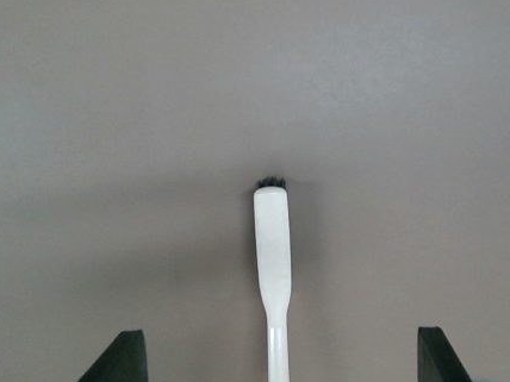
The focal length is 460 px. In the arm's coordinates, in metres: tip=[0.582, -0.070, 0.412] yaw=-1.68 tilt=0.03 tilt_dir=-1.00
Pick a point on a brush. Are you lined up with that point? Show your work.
Brush: at (271, 199)
Where the gripper would land: (292, 184)
Offset right in the image ≈ -0.025 m
Offset up in the image ≈ -0.010 m
Image right, in the arm's axes = (cos(yaw), sin(yaw)) = (cos(-1.68), sin(-1.68)) = (-0.109, -0.994)
Image up, in the arm's axes = (-sin(yaw), cos(yaw)) = (0.994, -0.109)
Move = offset right · image right + offset up · image up = -0.025 · (-0.109, -0.994) + (-0.010) · (0.994, -0.109) = (-0.007, 0.026) m
Target = tip + move = (0.582, -0.070) + (-0.007, 0.026) = (0.575, -0.044) m
Distance to move = √((-0.007)² + 0.026²) = 0.027 m
Lined up (within 0.02 m)? 0.027 ≥ 0.02, so no
